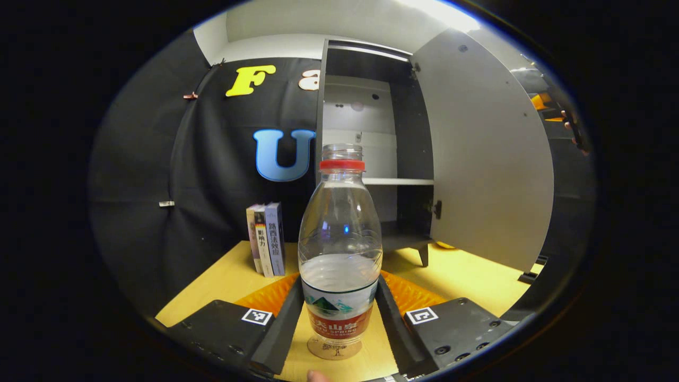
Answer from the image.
pixel (x=403, y=295) z-depth (cm) = 8.8
the wooden table @ (x=467, y=276) camera range (cm) = 37.4
sensor-to-pixel (x=332, y=300) distance (cm) = 9.3
nearer the camera, pixel (x=248, y=249) or pixel (x=268, y=131) = pixel (x=248, y=249)
camera depth of pixel (x=273, y=179) (cm) = 76.5
farther one between pixel (x=428, y=187) and pixel (x=385, y=205) = pixel (x=385, y=205)
